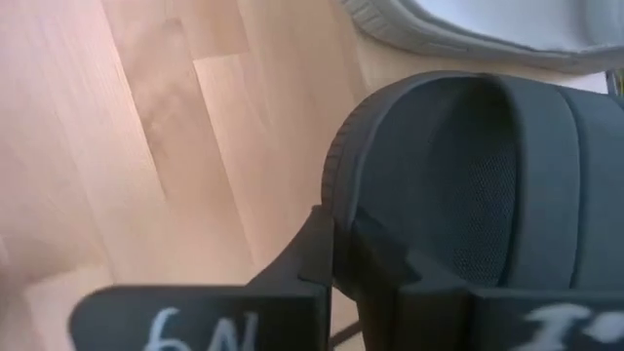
Q: From this vantage point, how far off is pixel (172, 253)? Roughly is fine.
A: 23 centimeters.
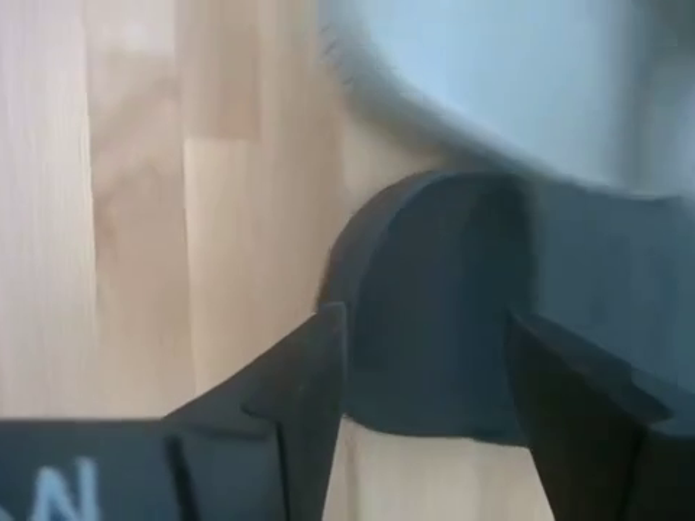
Q: From this vantage point, how far off is pixel (385, 45)? Roughly is fine.
A: 14 centimeters.
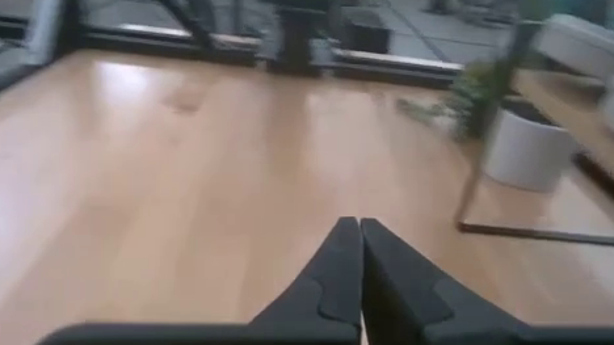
Q: From this vantage point, how far off is pixel (370, 78)? Roughly is fine.
A: 71 centimeters.
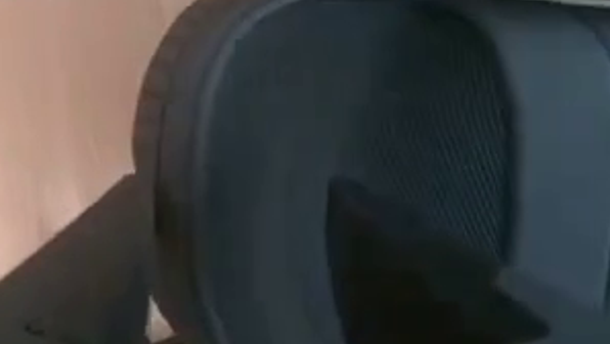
Q: From this vantage point, how far off is pixel (297, 109)? Roughly is fine.
A: 11 centimeters.
